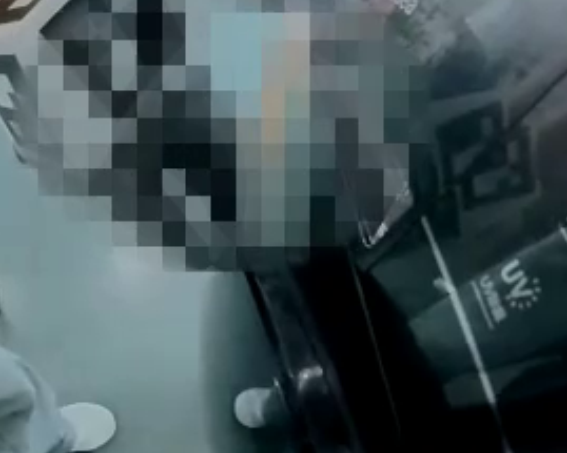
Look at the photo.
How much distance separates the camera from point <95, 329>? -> approx. 0.757 metres
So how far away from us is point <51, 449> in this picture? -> approx. 0.535 metres
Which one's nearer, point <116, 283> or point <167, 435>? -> point <167, 435>
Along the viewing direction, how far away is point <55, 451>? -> approx. 0.537 metres
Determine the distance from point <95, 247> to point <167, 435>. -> approx. 0.568 metres
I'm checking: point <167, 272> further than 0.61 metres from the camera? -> yep
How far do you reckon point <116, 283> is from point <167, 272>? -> approx. 0.144 metres
